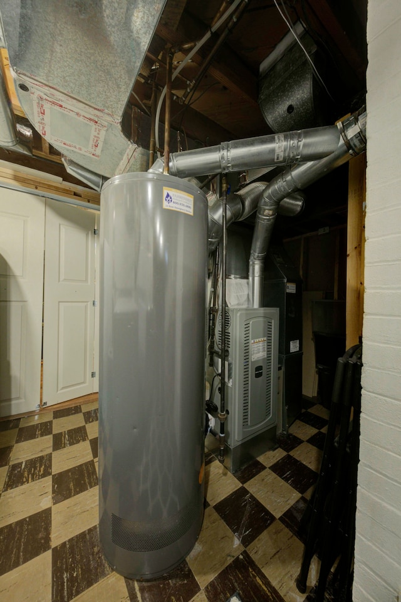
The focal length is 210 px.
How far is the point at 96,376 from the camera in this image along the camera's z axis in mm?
2514

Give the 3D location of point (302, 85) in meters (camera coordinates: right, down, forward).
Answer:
(0.59, -1.24, 1.19)

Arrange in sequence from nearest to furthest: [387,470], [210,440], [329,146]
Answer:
[387,470] → [329,146] → [210,440]

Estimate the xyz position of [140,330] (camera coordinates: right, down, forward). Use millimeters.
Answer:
(-244, 119, 834)

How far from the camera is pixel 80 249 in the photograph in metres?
2.40

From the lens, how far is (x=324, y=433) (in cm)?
199

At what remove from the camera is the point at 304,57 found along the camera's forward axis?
1.14m

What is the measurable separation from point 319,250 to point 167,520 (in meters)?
3.24

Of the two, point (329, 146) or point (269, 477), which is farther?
point (269, 477)

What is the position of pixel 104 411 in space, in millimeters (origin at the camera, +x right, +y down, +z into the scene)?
(-421, 483, 905)

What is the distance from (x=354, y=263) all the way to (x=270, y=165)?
29.2 inches

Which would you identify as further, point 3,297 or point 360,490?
point 3,297

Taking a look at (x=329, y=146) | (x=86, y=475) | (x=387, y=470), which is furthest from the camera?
(x=86, y=475)

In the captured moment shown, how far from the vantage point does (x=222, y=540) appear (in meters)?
1.07

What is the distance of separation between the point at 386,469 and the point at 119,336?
102 cm

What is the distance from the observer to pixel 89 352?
2484 mm

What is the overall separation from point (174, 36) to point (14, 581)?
269 cm

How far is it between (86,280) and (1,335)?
0.93 metres

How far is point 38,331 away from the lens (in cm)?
218

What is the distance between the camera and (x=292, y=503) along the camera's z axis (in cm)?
127

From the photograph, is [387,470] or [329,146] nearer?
[387,470]

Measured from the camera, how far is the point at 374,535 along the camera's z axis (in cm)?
68

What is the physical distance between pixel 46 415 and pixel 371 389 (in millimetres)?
2784
